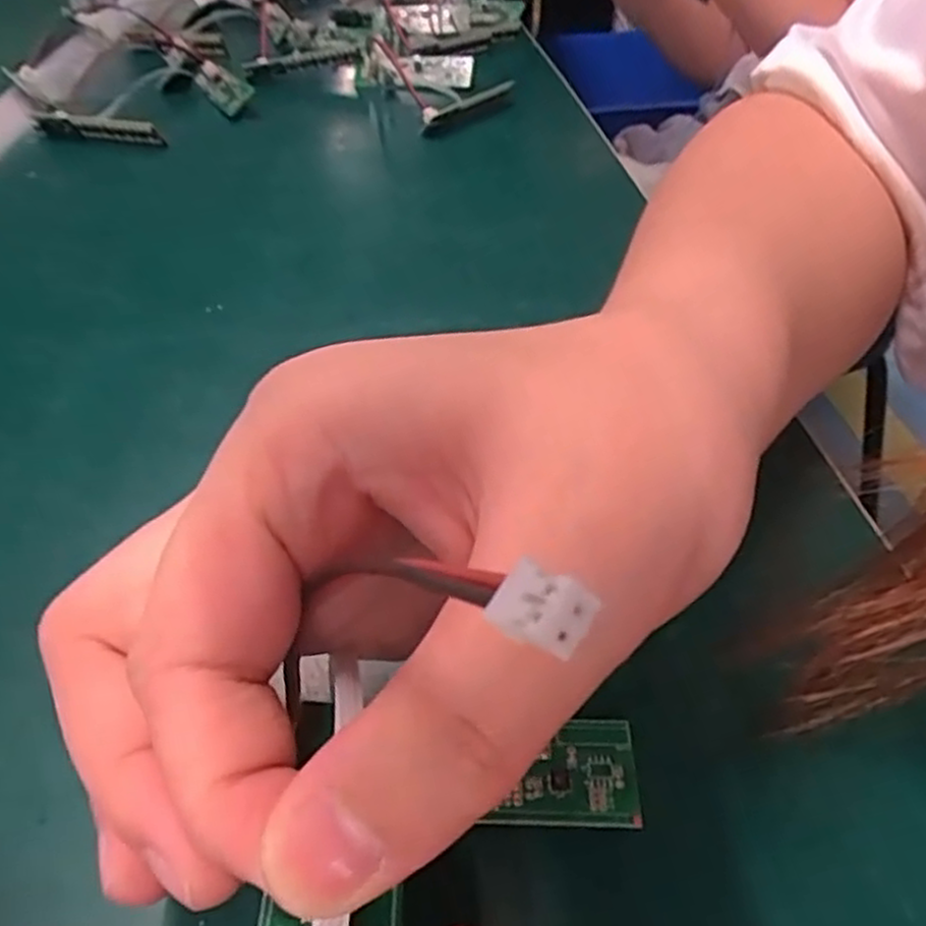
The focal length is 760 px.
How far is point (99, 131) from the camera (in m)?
0.446
